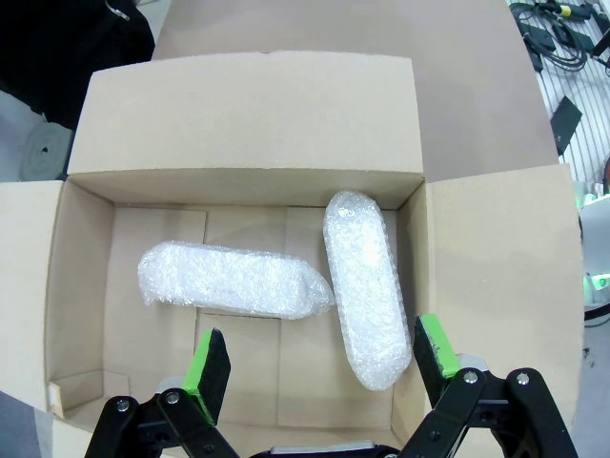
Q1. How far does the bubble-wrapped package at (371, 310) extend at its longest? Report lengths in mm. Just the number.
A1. 178

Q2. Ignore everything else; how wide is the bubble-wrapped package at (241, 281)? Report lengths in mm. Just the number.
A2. 53

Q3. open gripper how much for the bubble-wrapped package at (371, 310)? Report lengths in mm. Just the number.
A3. 55

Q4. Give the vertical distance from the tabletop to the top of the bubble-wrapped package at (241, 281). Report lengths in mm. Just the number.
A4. 82

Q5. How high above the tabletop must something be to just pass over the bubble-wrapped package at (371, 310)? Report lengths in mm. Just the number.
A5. 82

